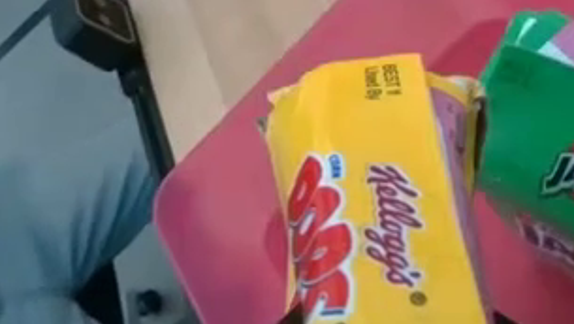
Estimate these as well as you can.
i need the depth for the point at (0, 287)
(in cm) 79.2 centimeters
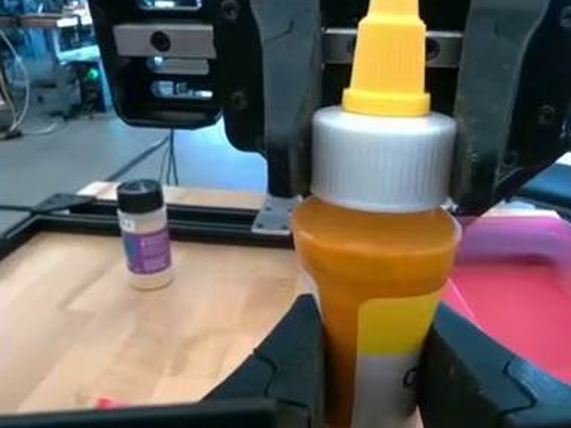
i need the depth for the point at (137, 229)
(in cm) 49.4 centimeters
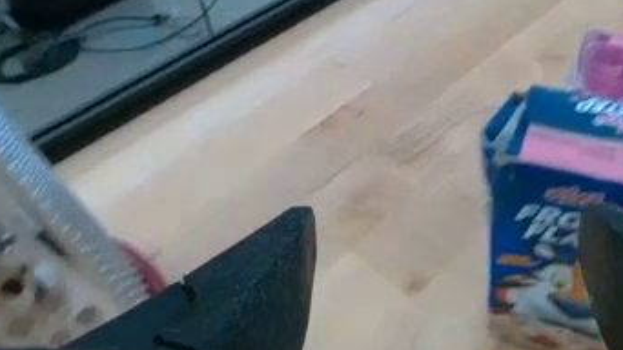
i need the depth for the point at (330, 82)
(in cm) 43.6 centimeters
